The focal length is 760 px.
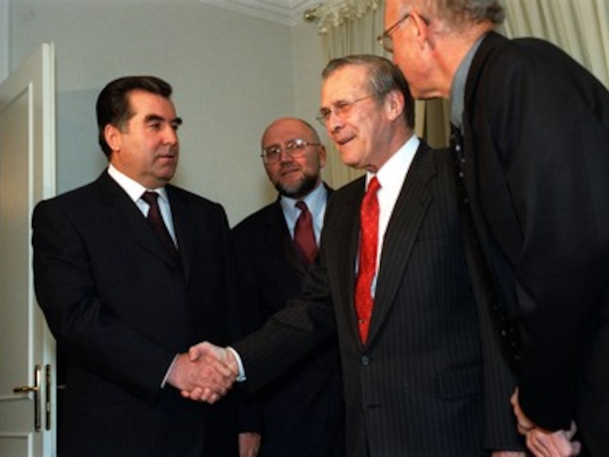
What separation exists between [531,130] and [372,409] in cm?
91

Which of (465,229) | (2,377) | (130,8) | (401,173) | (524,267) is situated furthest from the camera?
(130,8)

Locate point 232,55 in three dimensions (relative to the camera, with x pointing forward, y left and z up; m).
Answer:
(4.67, 0.44, 1.06)

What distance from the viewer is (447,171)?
2085 mm

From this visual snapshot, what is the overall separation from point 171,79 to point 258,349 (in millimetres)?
2314

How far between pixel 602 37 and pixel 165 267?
2016 mm

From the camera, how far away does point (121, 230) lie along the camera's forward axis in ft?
8.41

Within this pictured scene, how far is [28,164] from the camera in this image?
3253 millimetres

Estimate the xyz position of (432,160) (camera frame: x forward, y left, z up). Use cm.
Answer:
(215, -36, 19)

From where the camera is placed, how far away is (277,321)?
2.51 metres

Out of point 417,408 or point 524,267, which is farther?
point 417,408

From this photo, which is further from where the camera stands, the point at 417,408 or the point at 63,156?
the point at 63,156

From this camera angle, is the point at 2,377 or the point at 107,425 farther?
the point at 2,377

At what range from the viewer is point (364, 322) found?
2033 mm

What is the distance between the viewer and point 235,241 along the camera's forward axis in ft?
11.0

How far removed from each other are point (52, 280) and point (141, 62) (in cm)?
208

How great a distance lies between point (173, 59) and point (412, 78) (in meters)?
2.82

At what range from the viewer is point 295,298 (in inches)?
99.9

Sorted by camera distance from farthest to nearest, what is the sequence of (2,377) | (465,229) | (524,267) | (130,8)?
(130,8), (2,377), (465,229), (524,267)

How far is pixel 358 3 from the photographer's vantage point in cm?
440

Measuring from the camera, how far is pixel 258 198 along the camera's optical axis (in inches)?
183

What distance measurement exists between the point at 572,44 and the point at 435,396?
201 centimetres

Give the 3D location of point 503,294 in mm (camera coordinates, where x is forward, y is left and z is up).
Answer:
(1546, -406, -134)
